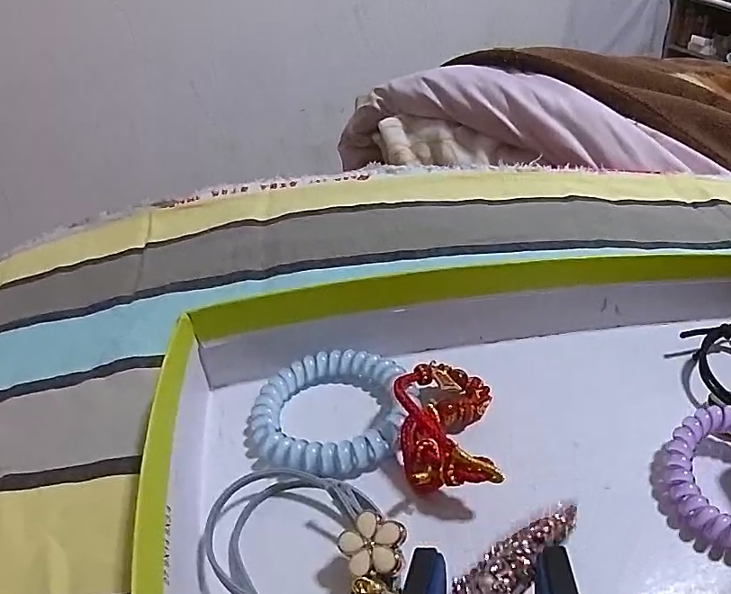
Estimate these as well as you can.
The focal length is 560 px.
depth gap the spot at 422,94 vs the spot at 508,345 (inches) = 15.7
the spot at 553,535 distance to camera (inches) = 4.8
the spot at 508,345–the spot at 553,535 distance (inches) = 3.5
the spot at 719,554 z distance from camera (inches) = 4.7
